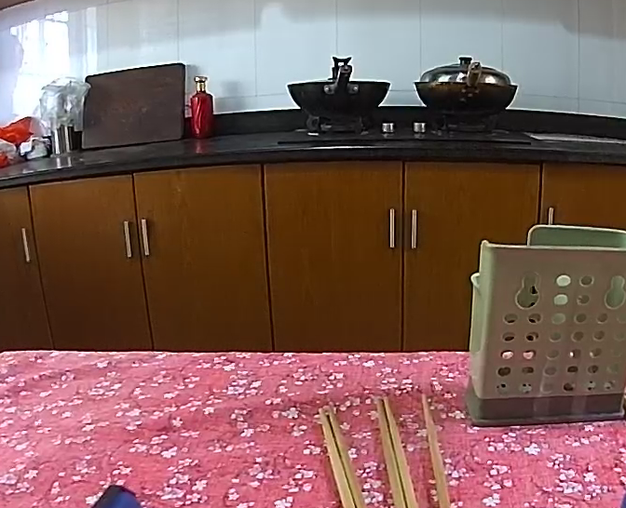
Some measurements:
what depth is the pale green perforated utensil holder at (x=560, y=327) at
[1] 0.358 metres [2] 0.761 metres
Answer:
[1] 0.358 metres
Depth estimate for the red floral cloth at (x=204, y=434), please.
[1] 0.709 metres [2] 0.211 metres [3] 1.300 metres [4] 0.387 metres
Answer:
[4] 0.387 metres
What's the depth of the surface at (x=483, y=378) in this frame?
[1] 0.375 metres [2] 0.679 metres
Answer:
[1] 0.375 metres
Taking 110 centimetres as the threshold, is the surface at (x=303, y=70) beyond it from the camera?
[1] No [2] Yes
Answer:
[2] Yes
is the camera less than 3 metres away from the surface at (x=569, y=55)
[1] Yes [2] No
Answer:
[1] Yes
